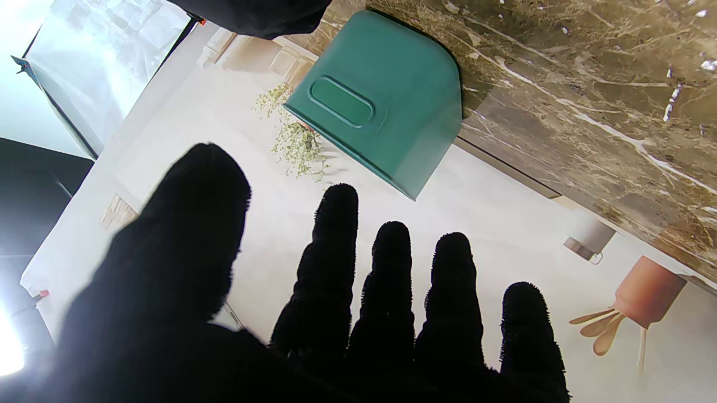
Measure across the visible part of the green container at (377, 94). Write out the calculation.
Actual size ≈ 14.4 cm
Opposite edges: (348, 153), (430, 39)
Size in the image = √((430 − 348)² + (153 − 39)²) = 140 px
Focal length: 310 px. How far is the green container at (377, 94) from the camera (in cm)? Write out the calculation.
Distance = focal length × actual size ÷ size in the image = 310 × 14.4 ÷ 140 = 31.9 cm
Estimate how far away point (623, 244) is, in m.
0.513
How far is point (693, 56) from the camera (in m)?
0.160
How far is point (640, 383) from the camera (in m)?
0.461
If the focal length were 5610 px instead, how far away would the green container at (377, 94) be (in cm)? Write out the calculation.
Distance = focal length × actual size ÷ size in the image = 5610 × 14.4 ÷ 140 = 577.0 cm
